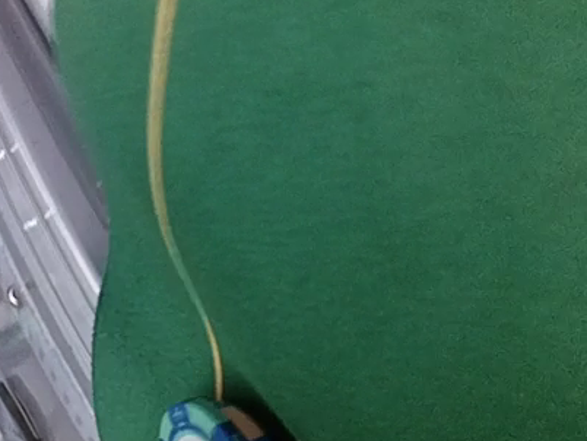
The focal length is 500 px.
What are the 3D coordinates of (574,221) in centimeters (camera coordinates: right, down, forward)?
(2.2, 0.0, 3.5)

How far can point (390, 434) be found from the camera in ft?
0.188

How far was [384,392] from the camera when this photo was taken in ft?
0.183

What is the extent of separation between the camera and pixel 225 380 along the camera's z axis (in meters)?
0.086

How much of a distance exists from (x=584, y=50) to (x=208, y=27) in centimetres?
4.2

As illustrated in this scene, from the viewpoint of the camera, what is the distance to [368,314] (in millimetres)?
54

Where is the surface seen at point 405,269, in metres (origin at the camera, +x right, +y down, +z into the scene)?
(0.011, 0.005, 0.048)

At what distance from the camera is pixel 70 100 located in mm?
89

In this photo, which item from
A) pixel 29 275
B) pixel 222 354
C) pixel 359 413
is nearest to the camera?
pixel 359 413

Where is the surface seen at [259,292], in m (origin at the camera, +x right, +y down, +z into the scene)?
(-0.005, 0.010, 0.067)

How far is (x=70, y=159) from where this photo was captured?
0.409ft

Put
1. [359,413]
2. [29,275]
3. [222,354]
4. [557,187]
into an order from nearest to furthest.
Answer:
[557,187], [359,413], [222,354], [29,275]

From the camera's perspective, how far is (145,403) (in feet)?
0.366

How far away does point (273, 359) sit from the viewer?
0.229ft

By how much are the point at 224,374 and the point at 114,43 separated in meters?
0.059

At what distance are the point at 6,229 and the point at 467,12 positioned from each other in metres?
0.182

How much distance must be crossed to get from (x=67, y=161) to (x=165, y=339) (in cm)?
6.1

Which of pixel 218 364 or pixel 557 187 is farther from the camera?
pixel 218 364

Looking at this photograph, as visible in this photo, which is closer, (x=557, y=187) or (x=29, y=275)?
(x=557, y=187)

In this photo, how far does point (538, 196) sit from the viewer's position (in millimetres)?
37

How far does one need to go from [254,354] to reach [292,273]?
1.9 centimetres

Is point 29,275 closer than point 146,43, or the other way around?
point 146,43
